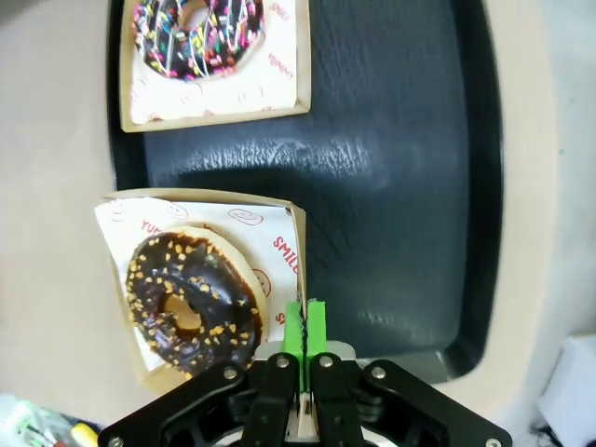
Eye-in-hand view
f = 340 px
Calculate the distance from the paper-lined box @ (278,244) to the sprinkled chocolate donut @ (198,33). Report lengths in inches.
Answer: 5.7 inches
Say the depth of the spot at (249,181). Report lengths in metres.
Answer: 0.246 metres
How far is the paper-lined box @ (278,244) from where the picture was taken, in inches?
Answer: 6.2 inches
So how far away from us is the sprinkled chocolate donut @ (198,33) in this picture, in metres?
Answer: 0.183 metres
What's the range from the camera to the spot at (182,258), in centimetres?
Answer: 14.9 centimetres
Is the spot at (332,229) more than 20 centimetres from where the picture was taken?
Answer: Yes
